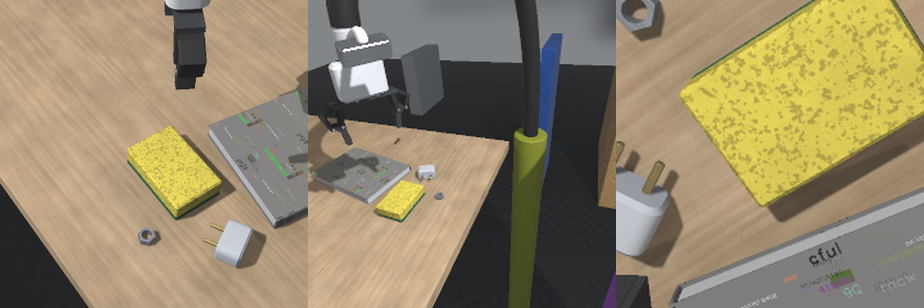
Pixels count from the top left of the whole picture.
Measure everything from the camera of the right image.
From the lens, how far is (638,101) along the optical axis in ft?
1.152

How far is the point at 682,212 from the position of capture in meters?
0.369

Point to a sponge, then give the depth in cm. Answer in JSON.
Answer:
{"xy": [815, 88], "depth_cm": 31.1}

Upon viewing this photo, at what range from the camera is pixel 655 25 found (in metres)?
0.337

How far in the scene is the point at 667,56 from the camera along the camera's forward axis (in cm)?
34.2

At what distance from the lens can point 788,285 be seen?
356 millimetres

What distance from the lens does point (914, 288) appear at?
348 millimetres

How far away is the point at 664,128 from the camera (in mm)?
354

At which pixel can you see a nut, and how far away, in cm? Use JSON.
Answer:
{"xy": [625, 13], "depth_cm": 33.2}

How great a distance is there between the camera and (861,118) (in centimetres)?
31.4
